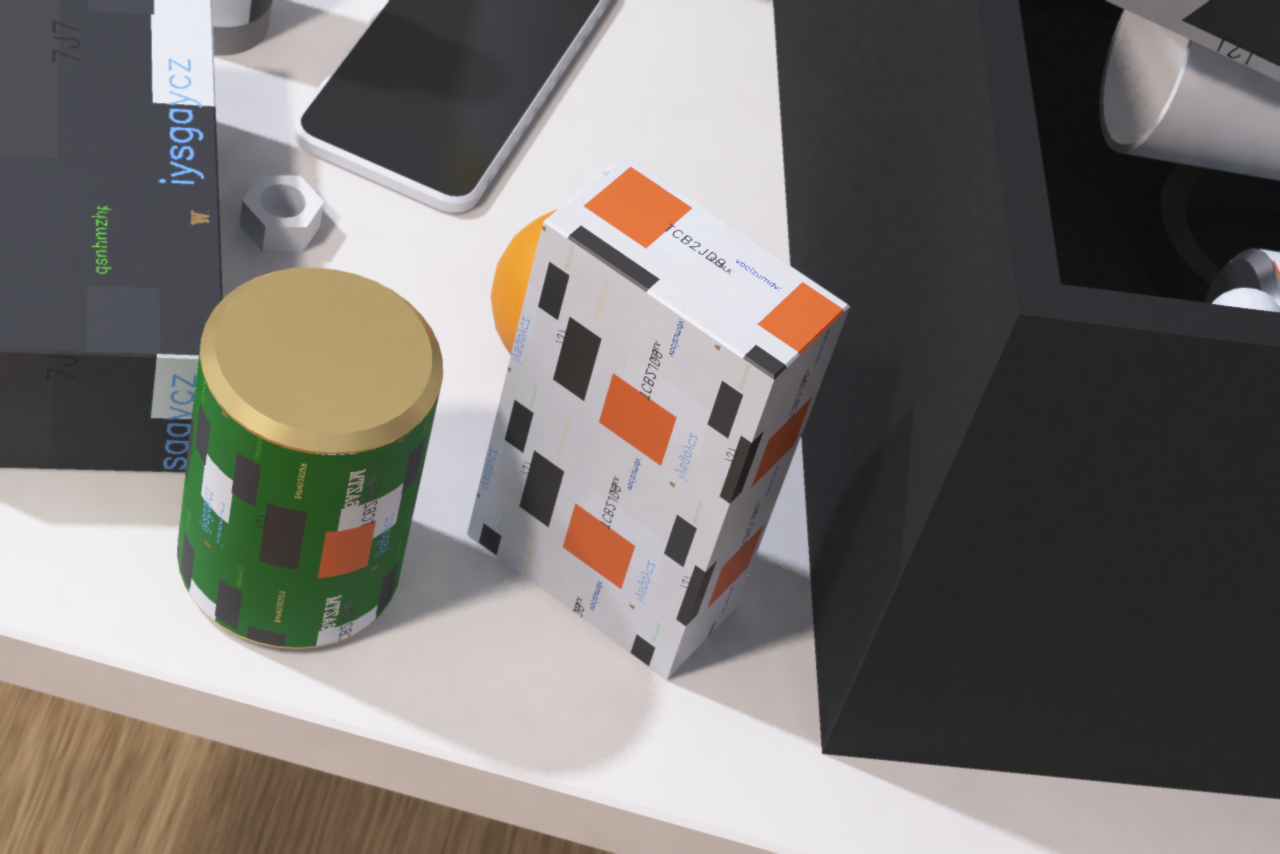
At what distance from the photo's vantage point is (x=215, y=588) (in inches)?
34.94

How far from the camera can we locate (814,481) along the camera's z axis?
0.976m

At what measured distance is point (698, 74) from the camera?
1.119 metres

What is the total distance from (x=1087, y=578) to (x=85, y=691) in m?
0.324

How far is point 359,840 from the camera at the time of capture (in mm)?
1685

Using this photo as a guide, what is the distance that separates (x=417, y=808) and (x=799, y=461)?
767 millimetres

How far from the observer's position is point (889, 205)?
0.914 metres

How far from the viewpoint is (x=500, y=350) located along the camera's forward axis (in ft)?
3.295

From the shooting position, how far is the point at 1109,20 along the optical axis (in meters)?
1.187

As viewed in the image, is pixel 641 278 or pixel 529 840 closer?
pixel 641 278

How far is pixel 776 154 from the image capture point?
43.23 inches

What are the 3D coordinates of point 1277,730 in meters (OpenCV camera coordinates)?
(0.209, 0.099, 0.912)

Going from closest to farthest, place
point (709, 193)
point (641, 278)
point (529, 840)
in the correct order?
point (641, 278) → point (709, 193) → point (529, 840)

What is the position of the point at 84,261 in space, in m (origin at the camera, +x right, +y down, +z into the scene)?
(-0.182, -0.054, 0.912)

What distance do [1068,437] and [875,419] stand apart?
4.52 inches

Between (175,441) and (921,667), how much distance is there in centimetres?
25.8

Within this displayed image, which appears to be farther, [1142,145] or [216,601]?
[1142,145]
